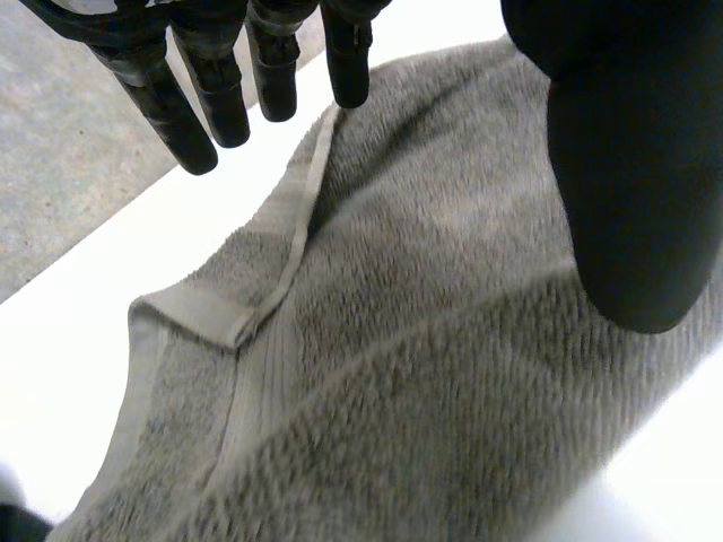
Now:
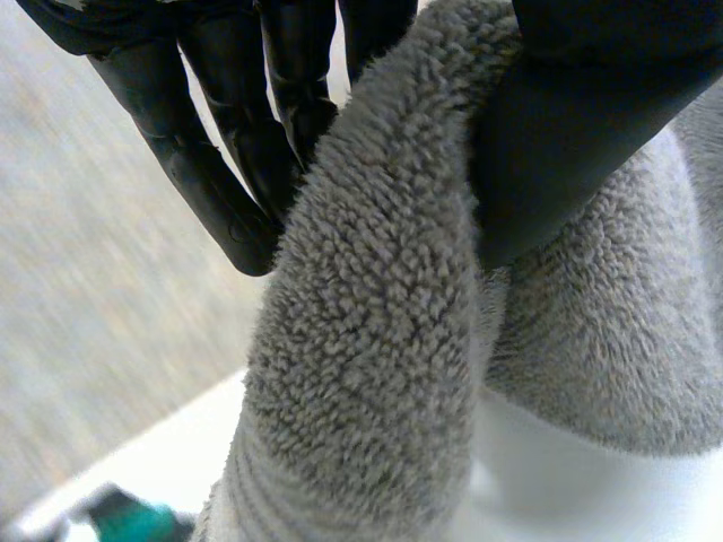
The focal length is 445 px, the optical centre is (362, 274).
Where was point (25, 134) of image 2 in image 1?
out of view
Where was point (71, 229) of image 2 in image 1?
out of view
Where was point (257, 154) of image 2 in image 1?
moved
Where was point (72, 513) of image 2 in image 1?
out of view
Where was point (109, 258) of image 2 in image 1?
out of view
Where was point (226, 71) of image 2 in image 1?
moved
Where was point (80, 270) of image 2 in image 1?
out of view
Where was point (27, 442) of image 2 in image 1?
out of view
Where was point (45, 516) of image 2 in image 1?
out of view
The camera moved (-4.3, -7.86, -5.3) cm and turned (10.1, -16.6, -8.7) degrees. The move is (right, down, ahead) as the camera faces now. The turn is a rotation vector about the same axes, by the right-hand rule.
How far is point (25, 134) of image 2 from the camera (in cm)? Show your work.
Same point in image 1: out of view, so can't triangulate
Depth by eye ~ 48.2 cm
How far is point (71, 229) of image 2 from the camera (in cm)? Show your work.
Same point in image 1: out of view, so can't triangulate
Depth by eye ~ 51.8 cm
